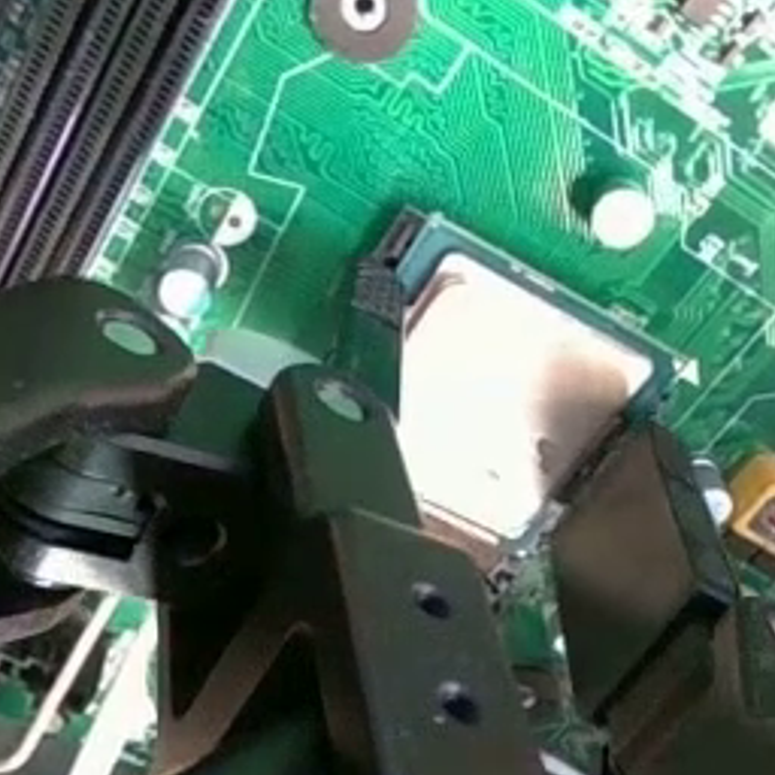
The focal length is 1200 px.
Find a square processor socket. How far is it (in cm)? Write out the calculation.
Position in the image: (516, 382)
Edge pixels: (436, 513), (552, 304)
Apparent span = sqrt((552 - 436)**2 + (513 - 304)**2) = 239 px
True span ~ 3.3 cm
Depth = focal length * true span / apparent span = 1200 * 3.3 / 239 = 16.6 cm
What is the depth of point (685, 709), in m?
0.121
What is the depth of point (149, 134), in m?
0.133
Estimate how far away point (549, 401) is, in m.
0.154
